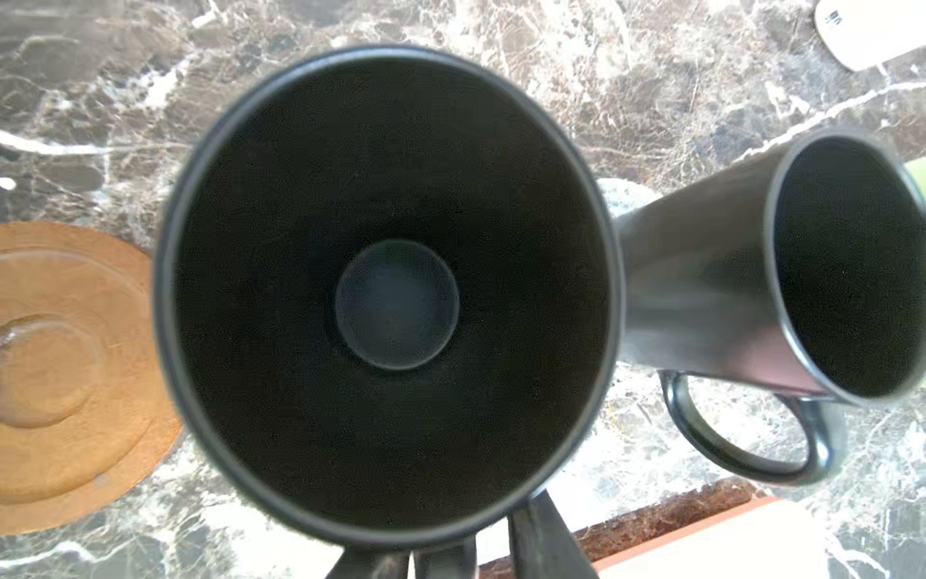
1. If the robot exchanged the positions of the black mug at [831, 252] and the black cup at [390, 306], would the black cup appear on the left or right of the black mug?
right
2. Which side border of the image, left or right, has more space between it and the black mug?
left
